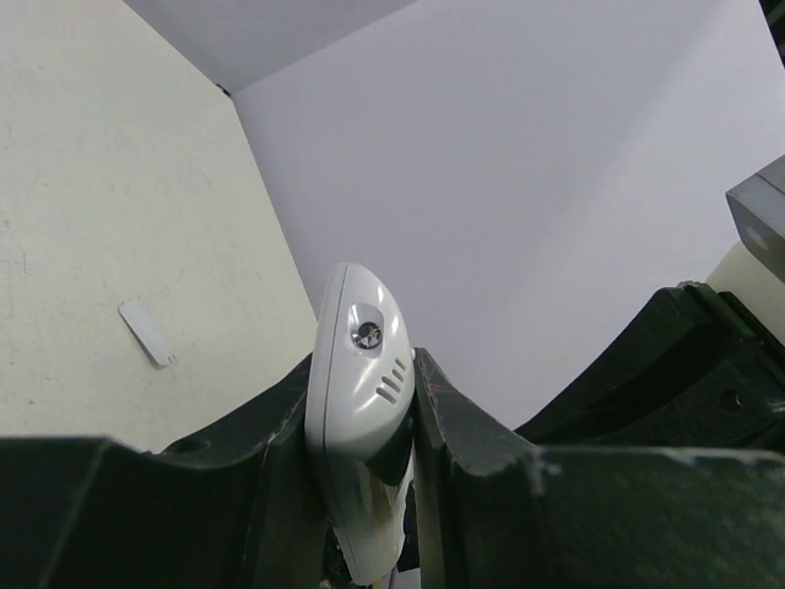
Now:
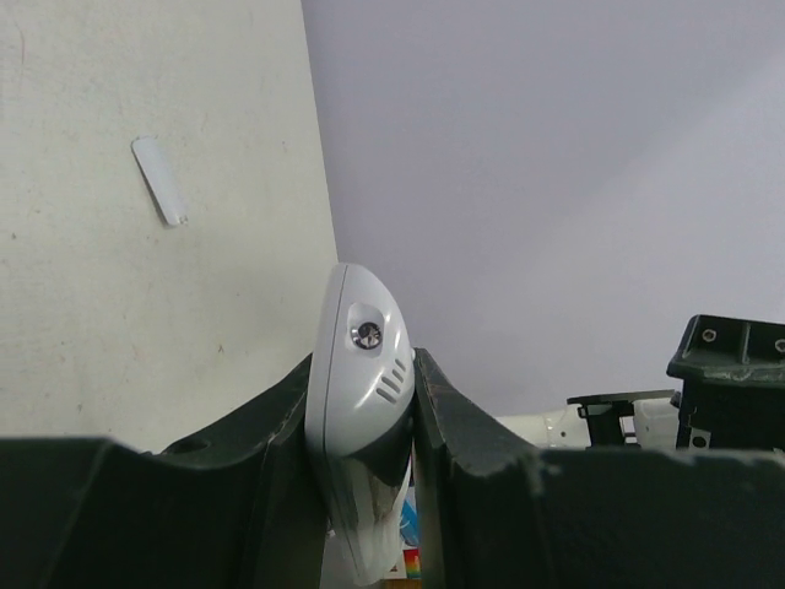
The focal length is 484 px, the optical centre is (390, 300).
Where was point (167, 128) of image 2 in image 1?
[147, 288]
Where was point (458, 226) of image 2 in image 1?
[434, 303]
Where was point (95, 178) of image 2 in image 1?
[91, 342]
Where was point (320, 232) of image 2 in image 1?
[310, 341]
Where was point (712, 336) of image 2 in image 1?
moved
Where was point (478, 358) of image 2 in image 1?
hidden
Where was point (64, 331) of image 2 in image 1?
hidden
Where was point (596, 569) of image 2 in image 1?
on the gripper
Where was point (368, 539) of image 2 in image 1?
moved
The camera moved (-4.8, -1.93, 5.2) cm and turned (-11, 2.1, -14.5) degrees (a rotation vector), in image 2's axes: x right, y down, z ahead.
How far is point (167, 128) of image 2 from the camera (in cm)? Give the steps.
Same point in image 1: (147, 288)
Lens distortion: small
Without the rotation = (147, 288) rotated by (11, -2.1, 14.5) degrees = (139, 126)
Shift in x = 139 - 167 = -28 px
Pixels from centre = 139 - 390 = -251 px
Depth = (focal length × move right - pixels from centre × move ahead) / shift = (484 × (-4.8) - (-251) × 5.2) / (-28) = (-2323.2 - (-1305.2)) / (-28) = -1018 / (-28) = 36.4 cm
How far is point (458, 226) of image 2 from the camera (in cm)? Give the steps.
Same point in image 1: (434, 303)
Lens distortion: small
Without the rotation = (434, 303) rotated by (11, -2.1, 14.5) degrees = (426, 219)
Shift in x = 426 - 458 = -32 px
Pixels from centre = 426 - 390 = 36 px
Depth = (focal length × move right - pixels from centre × move ahead) / shift = (484 × (-4.8) - 36 × 5.2) / (-32) = (-2323.2 - 187.2) / (-32) = -2510.4 / (-32) = 78.5 cm
